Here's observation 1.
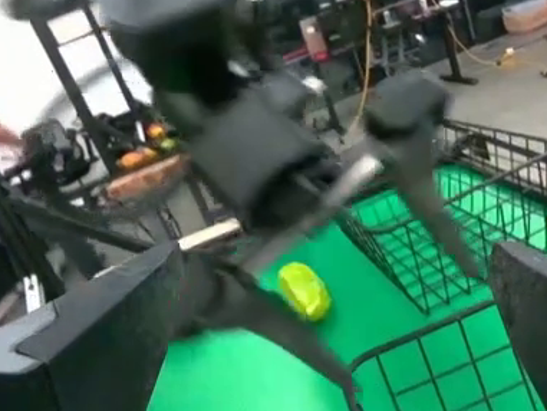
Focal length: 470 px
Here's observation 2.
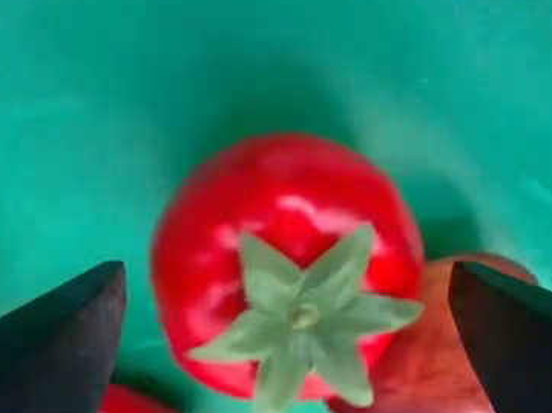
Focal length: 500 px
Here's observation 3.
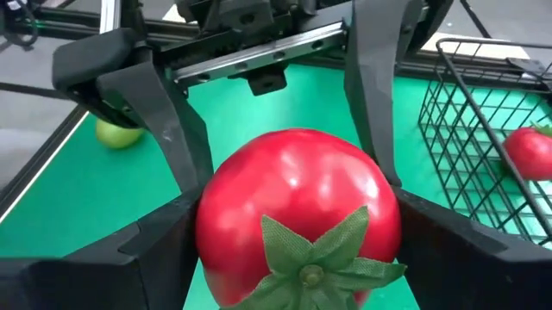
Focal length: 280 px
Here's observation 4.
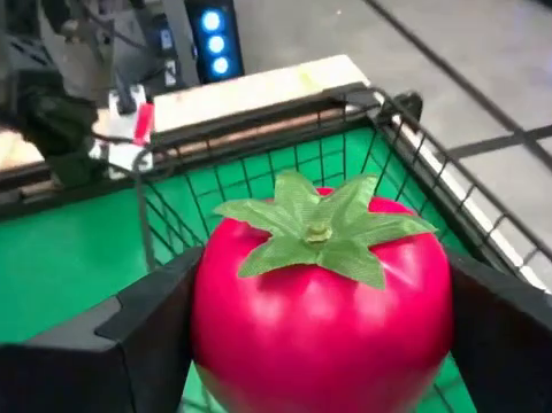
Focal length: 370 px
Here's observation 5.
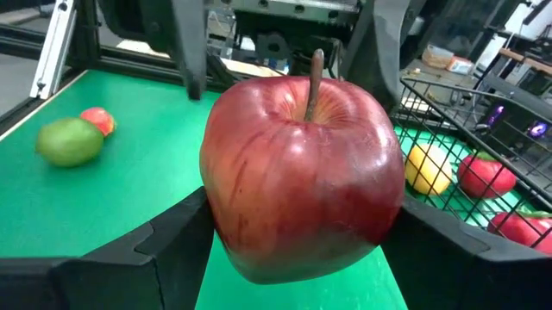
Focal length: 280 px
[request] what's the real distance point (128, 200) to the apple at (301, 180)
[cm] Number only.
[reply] 25.6
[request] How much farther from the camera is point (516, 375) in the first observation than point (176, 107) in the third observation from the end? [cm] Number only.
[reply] 25.0
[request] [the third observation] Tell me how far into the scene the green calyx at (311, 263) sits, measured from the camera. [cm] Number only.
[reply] 7.7
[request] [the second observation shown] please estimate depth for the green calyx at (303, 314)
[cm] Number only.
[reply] 12.3
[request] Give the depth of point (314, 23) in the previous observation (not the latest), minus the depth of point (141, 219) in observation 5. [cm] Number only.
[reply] 220.5
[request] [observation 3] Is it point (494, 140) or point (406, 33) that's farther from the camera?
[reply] point (494, 140)
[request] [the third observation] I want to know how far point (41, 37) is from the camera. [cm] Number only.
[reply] 52.6
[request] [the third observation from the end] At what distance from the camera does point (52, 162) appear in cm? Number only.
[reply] 34.6
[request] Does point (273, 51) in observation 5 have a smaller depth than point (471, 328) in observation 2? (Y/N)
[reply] N
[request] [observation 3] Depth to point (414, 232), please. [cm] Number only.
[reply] 8.4
